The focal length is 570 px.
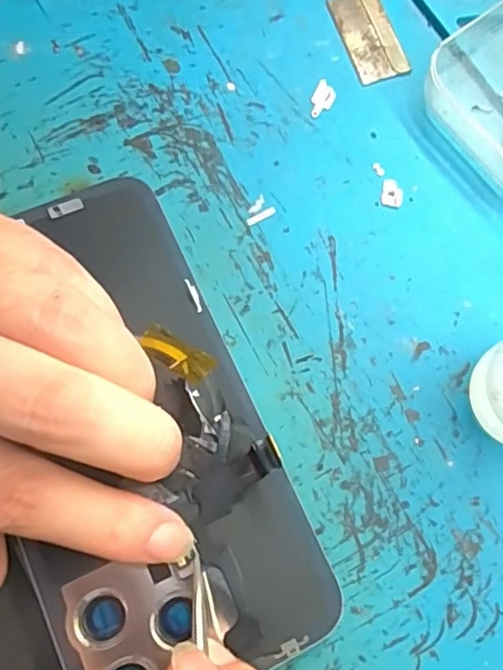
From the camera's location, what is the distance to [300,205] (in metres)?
0.195

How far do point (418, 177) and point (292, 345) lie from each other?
0.074 meters

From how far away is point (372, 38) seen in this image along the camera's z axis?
0.209 m

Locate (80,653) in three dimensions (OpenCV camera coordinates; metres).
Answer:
(-0.045, 0.085, 0.158)

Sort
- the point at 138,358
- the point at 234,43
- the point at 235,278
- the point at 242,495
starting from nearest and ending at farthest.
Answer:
the point at 138,358
the point at 242,495
the point at 235,278
the point at 234,43

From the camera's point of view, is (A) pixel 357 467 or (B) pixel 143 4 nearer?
(A) pixel 357 467

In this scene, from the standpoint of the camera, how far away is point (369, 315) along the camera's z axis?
184 millimetres

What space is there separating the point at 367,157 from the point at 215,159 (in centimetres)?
5.3

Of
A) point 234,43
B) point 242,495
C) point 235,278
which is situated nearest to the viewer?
point 242,495

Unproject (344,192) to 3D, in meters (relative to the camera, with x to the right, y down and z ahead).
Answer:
(0.033, -0.049, 0.196)

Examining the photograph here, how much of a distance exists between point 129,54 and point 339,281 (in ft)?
0.368

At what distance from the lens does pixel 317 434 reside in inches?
6.91

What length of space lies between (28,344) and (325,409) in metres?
0.087

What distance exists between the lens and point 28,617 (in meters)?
0.170

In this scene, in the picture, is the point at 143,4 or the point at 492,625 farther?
the point at 143,4

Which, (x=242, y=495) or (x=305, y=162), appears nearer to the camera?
(x=242, y=495)

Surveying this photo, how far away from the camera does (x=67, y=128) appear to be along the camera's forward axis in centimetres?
20.6

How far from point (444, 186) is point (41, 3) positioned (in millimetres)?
159

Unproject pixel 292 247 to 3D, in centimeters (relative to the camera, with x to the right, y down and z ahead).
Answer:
(1.5, -2.9, 19.2)

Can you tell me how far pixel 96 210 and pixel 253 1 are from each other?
100 mm

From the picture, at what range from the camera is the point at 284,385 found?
18.0 centimetres

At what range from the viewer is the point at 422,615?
16.0 cm

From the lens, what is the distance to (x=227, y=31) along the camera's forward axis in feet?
0.708
